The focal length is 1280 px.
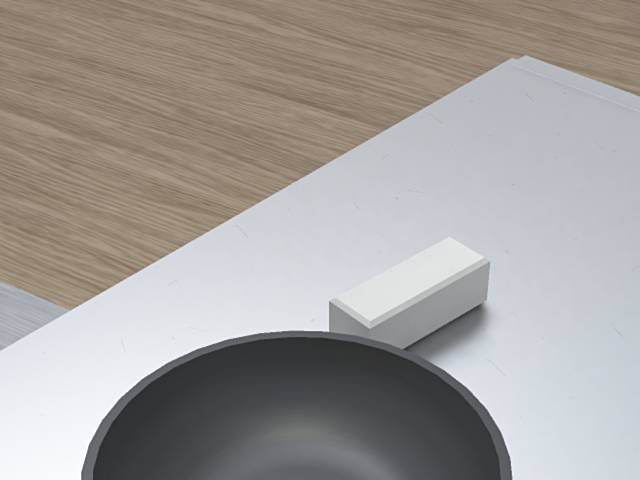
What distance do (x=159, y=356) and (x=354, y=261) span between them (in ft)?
0.268

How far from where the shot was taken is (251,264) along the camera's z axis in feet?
1.476

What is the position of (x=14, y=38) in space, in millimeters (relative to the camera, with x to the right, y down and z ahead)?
(-732, -483, 3074)

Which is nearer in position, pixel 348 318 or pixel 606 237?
pixel 348 318

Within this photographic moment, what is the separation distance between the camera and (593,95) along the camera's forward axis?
552 millimetres

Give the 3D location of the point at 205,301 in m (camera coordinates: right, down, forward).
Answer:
(-0.039, 0.021, 0.432)

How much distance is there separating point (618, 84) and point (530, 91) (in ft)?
7.880

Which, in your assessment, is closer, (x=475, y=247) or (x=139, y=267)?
(x=475, y=247)

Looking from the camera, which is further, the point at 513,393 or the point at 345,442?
the point at 513,393

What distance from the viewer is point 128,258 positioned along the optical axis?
2.322 meters

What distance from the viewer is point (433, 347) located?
16.22 inches

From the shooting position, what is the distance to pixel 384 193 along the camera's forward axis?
488 millimetres

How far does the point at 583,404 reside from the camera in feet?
1.277

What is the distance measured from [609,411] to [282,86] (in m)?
2.517

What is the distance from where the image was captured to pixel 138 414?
354mm

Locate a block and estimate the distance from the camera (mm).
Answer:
[413, 296], 403 mm

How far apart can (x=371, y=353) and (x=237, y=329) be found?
0.212 feet

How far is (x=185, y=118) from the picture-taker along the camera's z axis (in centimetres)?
274.8
